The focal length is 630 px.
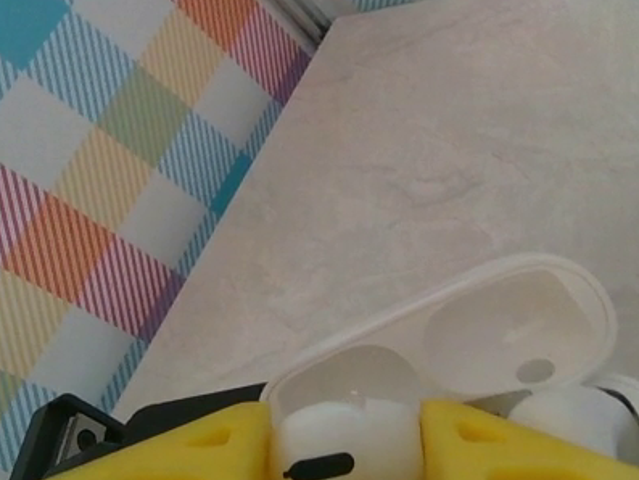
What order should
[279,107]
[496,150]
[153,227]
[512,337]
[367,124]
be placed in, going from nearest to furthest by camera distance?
1. [512,337]
2. [496,150]
3. [367,124]
4. [153,227]
5. [279,107]

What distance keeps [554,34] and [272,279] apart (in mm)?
342

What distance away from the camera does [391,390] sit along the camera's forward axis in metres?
0.103

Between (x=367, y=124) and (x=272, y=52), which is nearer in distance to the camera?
(x=367, y=124)

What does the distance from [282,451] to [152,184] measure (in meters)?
0.682

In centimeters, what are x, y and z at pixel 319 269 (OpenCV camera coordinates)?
(0.0, 2.6, 58.0)

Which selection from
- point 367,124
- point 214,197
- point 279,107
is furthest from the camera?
point 279,107

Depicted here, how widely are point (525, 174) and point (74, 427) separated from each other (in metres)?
0.403

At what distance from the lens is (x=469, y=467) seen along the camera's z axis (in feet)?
0.233

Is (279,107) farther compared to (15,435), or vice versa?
(279,107)

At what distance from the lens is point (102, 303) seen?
71.2 cm

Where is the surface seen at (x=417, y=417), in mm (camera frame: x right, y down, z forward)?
(14, 25, 92)

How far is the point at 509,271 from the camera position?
95 millimetres

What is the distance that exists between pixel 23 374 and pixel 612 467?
27.25 inches

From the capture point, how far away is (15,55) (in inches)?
24.47

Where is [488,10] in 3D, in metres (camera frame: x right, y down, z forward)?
(0.170, -0.230, 0.616)

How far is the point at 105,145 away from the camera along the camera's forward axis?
694 millimetres

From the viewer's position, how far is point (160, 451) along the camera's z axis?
78 mm

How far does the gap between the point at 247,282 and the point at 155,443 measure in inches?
22.09

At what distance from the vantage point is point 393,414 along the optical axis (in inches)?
3.53

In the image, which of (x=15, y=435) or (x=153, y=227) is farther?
(x=153, y=227)

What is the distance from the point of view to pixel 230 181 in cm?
80.9

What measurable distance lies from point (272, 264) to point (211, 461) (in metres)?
0.555
